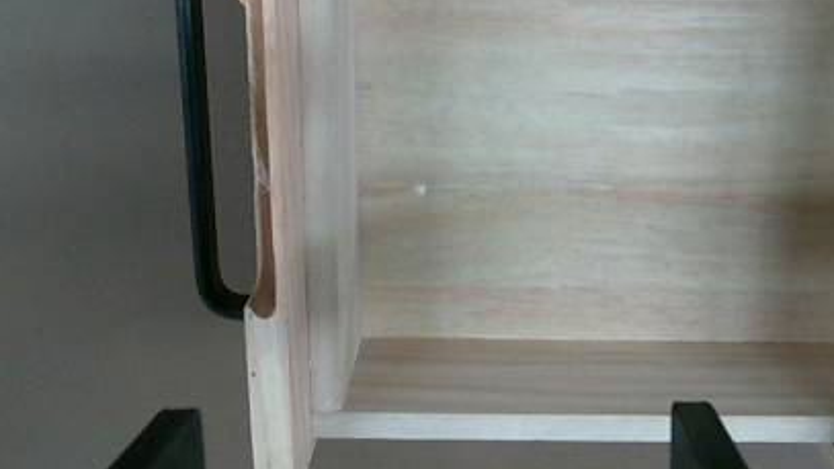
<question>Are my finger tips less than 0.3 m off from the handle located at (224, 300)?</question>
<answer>Yep.</answer>
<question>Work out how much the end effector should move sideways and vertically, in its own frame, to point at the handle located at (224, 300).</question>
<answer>Left: 0.105 m and down: 0.055 m.</answer>
